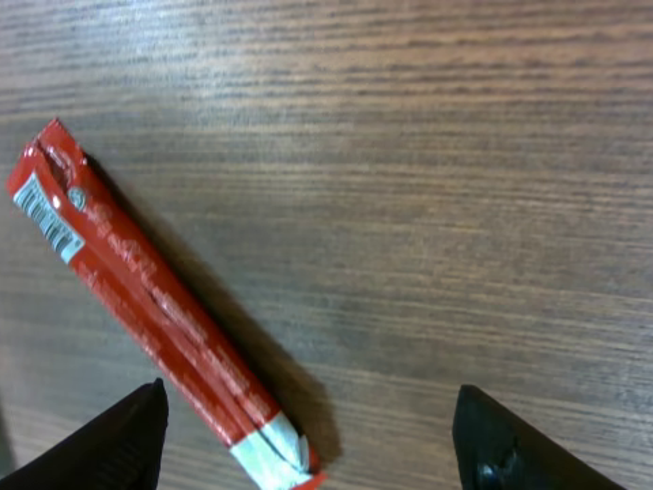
The barcode would linger in the frame longest under a pan in which direction, right or left?
[A] left
[B] right
Answer: A
Of two statements, 'the barcode is left of the centre' and 'the barcode is right of the centre', which is false, the first or the second?
[A] the first
[B] the second
Answer: B
If the robot was trying to centre the red packet located at (56, 188), did its aim overshoot to the right?
[A] no
[B] yes
Answer: B
If this photo were printed across a two-page spread, which page would the red packet located at (56, 188) be on, right or left?
[A] right
[B] left
Answer: B
